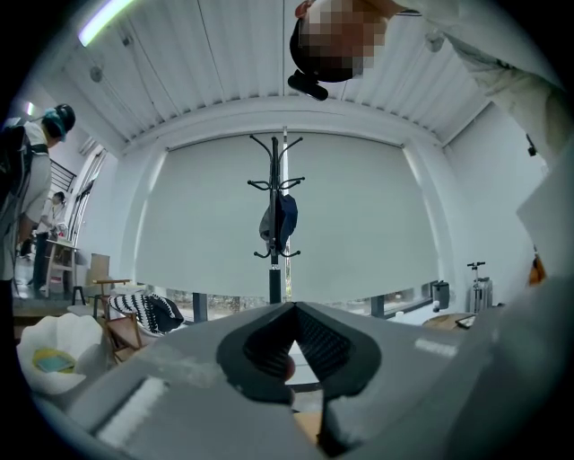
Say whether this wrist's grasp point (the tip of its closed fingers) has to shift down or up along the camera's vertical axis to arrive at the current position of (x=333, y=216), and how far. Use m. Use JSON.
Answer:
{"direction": "up", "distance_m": 0.200}

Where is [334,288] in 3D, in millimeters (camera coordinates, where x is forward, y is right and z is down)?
(1023, 357, 449)

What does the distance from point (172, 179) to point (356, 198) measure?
6.827 feet

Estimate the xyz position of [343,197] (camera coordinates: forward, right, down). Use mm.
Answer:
(1215, 514, -346)

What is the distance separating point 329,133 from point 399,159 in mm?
1009

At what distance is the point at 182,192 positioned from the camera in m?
1.21

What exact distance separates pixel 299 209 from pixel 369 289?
93.0cm

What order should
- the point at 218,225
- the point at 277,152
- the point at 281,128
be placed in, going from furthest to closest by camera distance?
the point at 281,128 → the point at 218,225 → the point at 277,152

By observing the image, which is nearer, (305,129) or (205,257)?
(205,257)

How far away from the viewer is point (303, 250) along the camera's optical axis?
109.6 cm

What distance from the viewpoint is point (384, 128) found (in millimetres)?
1282

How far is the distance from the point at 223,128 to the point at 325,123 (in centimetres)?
123.4

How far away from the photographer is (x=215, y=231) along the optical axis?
112.1 centimetres

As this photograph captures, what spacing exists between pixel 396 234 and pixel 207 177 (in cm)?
203.8

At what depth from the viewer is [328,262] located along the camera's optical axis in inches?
42.28

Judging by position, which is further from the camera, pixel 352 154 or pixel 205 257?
pixel 352 154

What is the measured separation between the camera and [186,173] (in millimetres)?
1272

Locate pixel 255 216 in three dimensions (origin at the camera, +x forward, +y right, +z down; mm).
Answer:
(1155, -305, -152)

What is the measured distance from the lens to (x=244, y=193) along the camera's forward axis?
1.21 meters

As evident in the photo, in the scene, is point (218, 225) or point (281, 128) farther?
point (281, 128)

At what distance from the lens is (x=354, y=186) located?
4.093ft

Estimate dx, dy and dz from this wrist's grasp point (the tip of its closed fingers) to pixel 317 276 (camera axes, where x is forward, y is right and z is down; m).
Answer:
(0.937, 0.209, 0.291)

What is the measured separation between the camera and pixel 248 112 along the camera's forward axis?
1.23 metres

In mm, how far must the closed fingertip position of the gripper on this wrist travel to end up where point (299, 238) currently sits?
1011

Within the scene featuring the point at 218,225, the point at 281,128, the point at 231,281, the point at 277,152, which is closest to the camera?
the point at 277,152

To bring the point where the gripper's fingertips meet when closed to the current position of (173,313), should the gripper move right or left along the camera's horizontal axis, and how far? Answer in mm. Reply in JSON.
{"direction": "left", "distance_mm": 786}

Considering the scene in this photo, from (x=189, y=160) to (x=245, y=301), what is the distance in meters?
1.75
